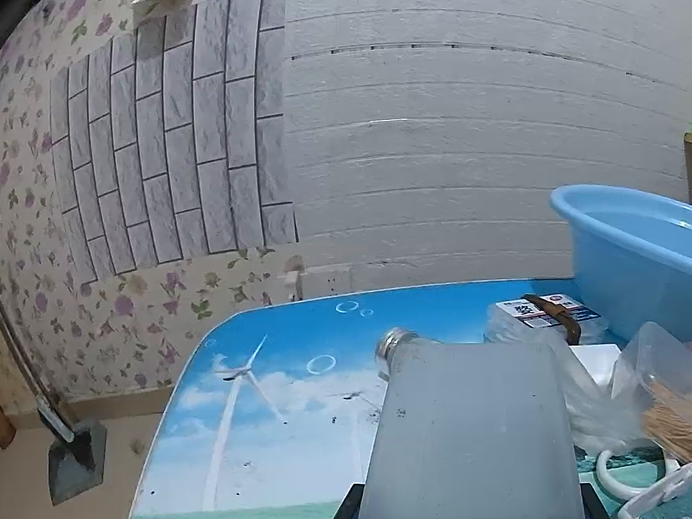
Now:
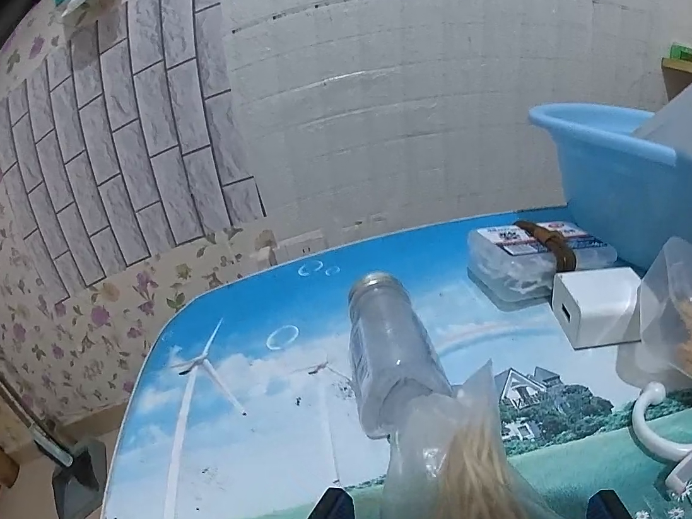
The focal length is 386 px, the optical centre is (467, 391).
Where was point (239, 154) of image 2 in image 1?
[282, 178]
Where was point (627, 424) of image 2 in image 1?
[593, 469]
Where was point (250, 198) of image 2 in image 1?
[286, 222]
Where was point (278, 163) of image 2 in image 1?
[318, 193]
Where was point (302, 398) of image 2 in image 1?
[337, 417]
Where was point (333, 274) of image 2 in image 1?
[367, 316]
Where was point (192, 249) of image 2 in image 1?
[224, 260]
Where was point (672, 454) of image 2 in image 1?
[624, 495]
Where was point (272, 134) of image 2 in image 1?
[316, 165]
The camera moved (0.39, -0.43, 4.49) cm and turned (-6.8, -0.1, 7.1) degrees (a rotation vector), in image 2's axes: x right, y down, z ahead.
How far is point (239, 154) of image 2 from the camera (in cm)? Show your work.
Same point in image 1: (282, 178)
Lens distortion: too large to triangulate
Depth by eye: about 52.6 cm
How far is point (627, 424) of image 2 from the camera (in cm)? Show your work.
Same point in image 1: (593, 469)
Lens distortion: too large to triangulate
Depth by eye: about 15.5 cm
